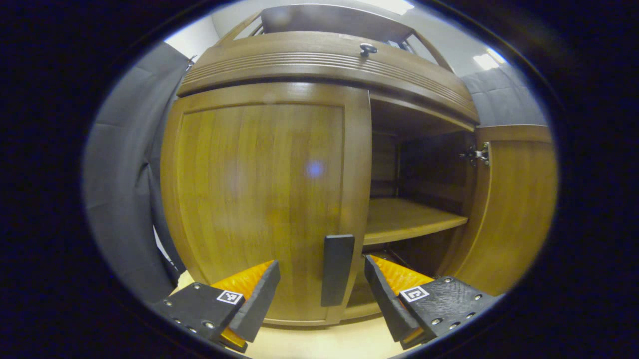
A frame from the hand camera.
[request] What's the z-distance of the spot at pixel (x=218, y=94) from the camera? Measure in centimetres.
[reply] 14.9
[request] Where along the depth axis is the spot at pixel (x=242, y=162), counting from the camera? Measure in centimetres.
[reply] 16.8
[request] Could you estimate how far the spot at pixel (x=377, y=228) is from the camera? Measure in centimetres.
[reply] 25.0
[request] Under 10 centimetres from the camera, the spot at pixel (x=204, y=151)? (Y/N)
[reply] N
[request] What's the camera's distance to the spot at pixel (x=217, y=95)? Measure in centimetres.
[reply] 14.9
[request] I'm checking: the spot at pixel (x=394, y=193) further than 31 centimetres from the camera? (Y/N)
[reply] Y
